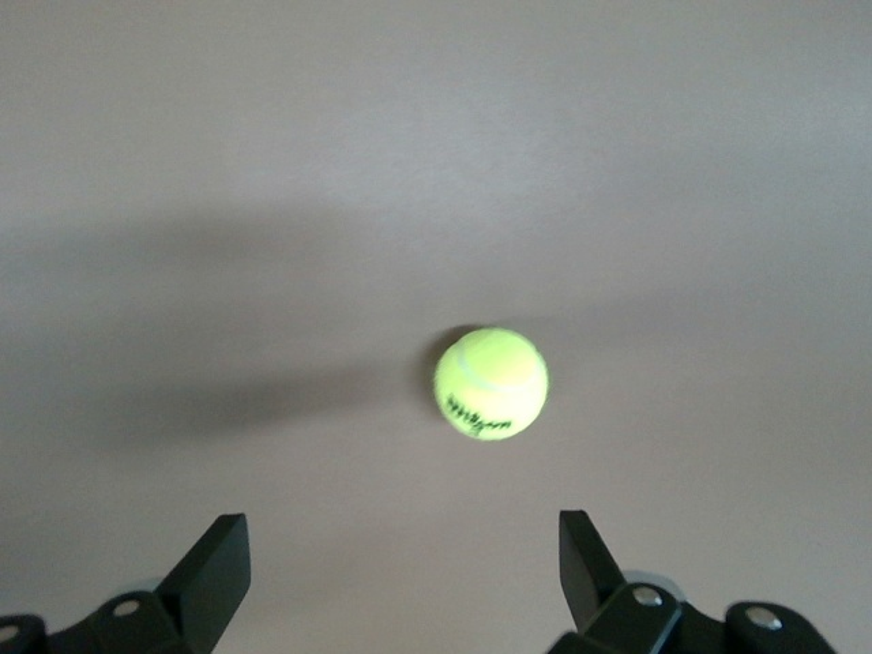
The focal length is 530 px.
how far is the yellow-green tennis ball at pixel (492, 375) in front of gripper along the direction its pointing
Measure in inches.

5.5in

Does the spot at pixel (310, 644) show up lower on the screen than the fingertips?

yes

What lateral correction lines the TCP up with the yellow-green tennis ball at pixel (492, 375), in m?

right: 0.043m

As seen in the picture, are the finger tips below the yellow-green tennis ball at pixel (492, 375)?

yes

